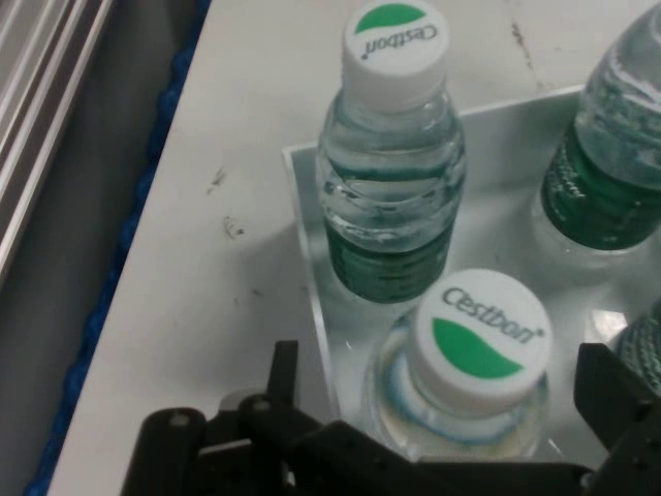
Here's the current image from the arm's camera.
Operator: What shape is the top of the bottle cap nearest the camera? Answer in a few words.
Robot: Round, like a disc
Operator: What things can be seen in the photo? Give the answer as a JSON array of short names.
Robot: ["water bottles", "white tray", "white table", "black gripper"]
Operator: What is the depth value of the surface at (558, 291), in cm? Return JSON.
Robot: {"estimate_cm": 34.3}
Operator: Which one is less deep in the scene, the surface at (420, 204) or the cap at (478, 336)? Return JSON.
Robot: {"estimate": "cap at (478, 336)"}
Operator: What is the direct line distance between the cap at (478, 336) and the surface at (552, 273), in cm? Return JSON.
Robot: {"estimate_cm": 22.1}
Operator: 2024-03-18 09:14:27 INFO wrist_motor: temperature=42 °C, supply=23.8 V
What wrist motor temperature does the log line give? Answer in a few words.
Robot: 42 °C
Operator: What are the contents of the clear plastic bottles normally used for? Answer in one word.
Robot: Drinking
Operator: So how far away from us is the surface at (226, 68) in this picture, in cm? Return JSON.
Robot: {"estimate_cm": 43.5}
